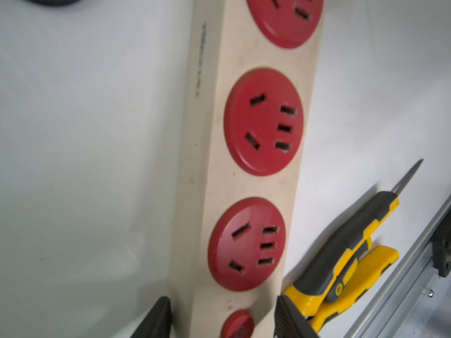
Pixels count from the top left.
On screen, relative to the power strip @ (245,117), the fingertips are lower.
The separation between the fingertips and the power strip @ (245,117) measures 7.6 centimetres.
